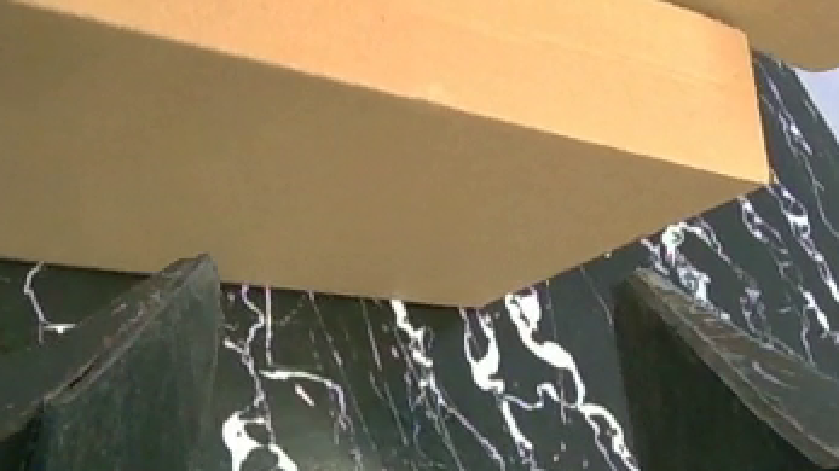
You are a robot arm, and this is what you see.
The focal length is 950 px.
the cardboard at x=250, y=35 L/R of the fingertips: Left
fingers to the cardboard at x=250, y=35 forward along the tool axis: 4.3 inches
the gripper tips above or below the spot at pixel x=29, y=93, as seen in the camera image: Below
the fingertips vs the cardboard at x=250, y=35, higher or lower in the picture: Lower
